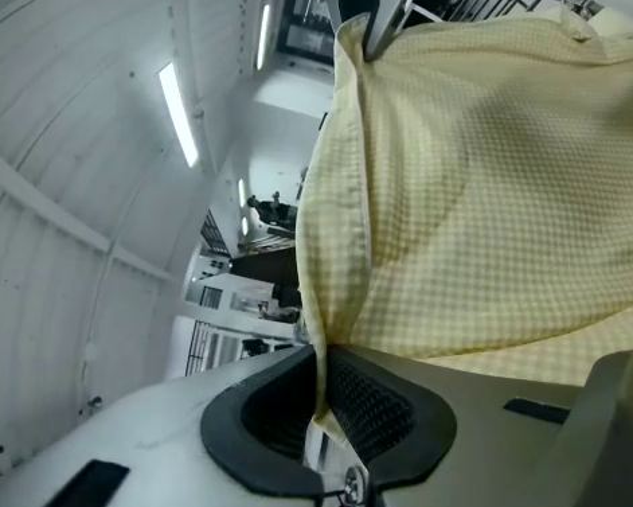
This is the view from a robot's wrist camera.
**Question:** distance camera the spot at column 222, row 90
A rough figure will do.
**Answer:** ~2.7 m.

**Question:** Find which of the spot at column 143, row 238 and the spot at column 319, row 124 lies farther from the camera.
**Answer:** The spot at column 319, row 124.

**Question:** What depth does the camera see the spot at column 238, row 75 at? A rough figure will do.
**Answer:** ~3.0 m.

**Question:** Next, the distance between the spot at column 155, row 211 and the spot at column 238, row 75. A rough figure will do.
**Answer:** ~3.1 m.

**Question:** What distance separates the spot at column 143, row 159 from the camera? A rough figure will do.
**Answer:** ~1.6 m.

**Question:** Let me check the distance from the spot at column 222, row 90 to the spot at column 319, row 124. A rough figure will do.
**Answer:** ~1.9 m.

